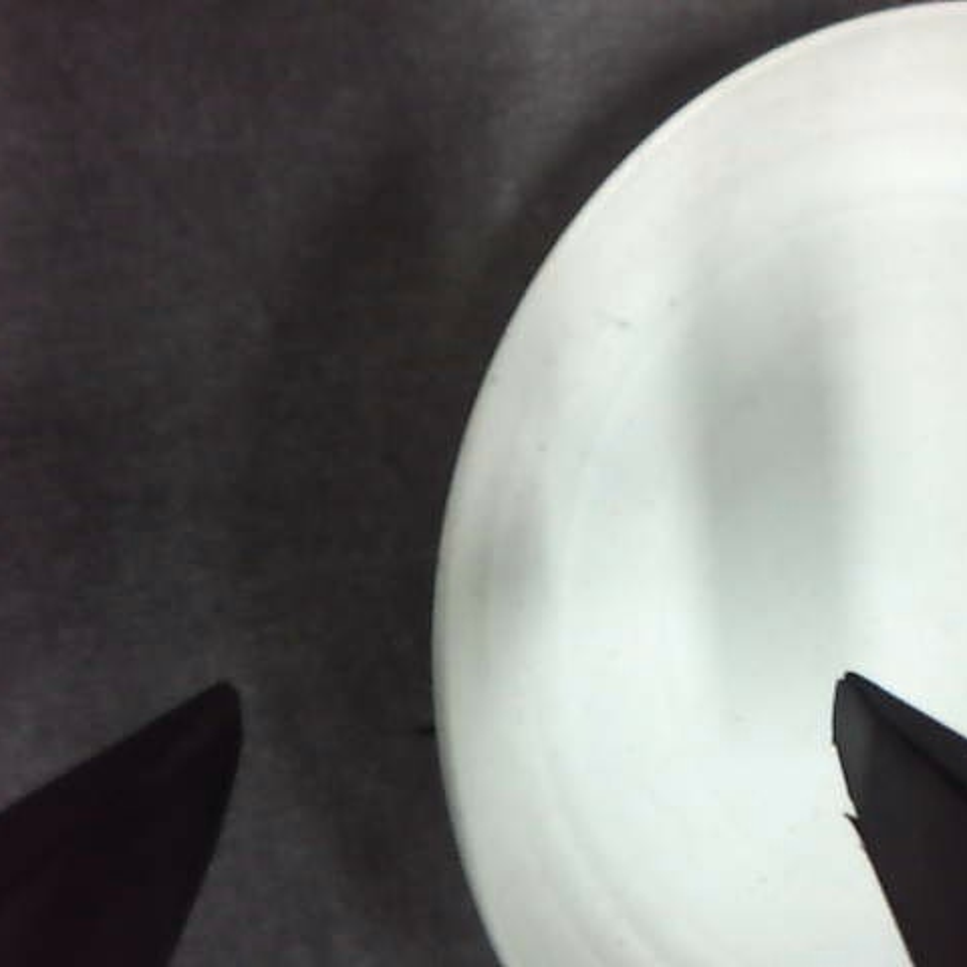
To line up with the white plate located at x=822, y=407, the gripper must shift right.
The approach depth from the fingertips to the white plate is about 0.06m.
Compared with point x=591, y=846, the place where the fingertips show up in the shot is higher.
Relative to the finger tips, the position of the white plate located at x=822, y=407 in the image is higher.
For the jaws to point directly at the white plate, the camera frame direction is up.
